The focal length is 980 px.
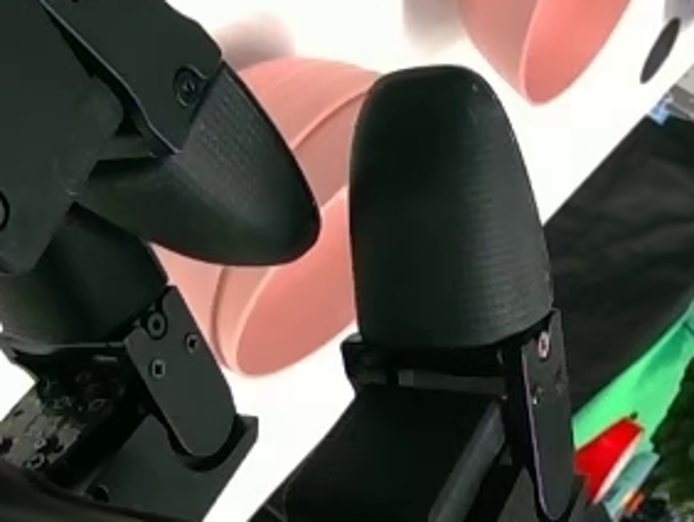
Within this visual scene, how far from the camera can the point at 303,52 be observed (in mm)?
372

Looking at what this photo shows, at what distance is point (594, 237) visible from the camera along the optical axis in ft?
3.366

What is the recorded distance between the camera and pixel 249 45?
344 mm

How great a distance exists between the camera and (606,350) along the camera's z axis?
3.120 ft

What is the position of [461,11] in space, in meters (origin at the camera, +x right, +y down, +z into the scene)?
(0.051, -0.109, 0.438)

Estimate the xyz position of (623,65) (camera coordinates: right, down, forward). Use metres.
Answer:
(0.204, -0.144, 0.715)

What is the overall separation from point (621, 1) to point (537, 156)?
0.195 m

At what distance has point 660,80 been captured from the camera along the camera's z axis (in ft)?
2.706

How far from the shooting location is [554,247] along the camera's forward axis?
101.4 cm

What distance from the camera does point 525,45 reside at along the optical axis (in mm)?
402

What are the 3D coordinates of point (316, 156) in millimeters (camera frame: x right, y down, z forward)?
(-9, -33, 319)

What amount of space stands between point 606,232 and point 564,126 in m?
0.382

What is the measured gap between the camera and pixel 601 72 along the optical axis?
67.9 cm

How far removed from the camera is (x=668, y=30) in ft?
2.485
